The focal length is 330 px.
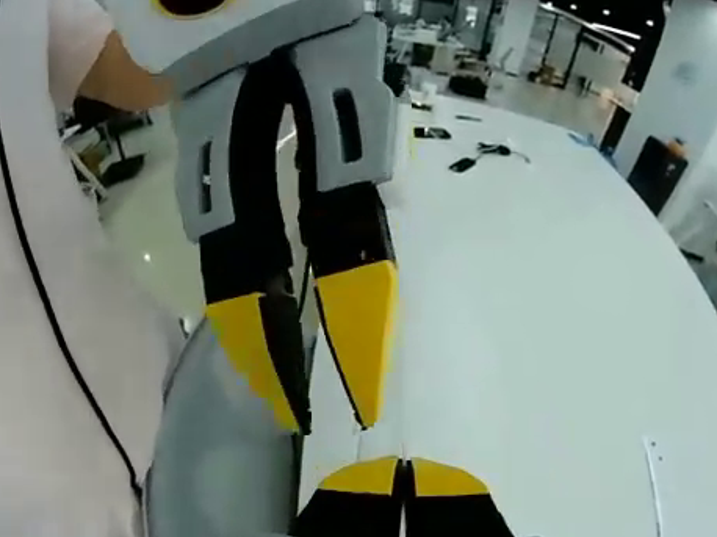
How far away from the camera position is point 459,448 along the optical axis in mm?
384

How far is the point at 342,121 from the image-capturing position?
0.298ft

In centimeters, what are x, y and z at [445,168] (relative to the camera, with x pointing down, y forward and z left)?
(-29.5, 90.8, -24.4)

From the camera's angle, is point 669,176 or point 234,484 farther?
point 669,176

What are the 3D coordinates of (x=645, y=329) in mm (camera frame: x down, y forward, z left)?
(123, 533, -648)

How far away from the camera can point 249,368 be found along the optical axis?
99 millimetres

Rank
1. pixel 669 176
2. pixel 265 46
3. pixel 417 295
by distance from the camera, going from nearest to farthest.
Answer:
1. pixel 265 46
2. pixel 417 295
3. pixel 669 176

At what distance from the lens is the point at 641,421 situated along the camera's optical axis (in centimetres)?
38.5

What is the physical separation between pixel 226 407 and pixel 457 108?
150.2cm

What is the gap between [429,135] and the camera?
107.9cm

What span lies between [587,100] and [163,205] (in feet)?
23.511

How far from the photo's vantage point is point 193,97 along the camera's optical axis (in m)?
0.102

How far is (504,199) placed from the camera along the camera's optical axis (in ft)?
2.691

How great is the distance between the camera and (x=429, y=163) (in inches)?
36.26

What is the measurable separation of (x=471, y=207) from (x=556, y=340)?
1.291 ft

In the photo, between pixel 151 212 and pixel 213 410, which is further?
pixel 151 212

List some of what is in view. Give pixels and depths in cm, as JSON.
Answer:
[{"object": "table", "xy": [556, 335], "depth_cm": 51.9}]

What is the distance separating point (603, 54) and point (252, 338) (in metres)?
7.516
